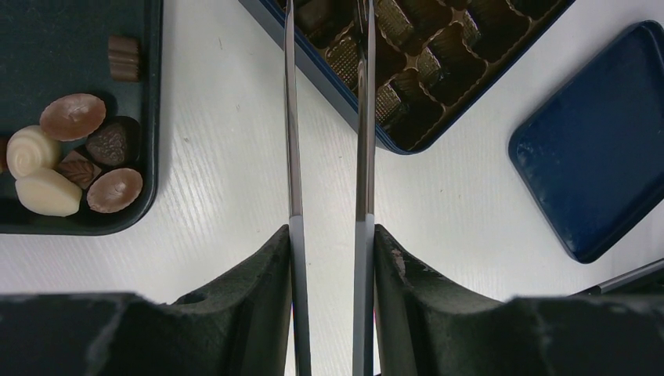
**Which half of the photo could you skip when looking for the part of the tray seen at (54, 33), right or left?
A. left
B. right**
B

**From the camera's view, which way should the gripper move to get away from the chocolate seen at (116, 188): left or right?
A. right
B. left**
A

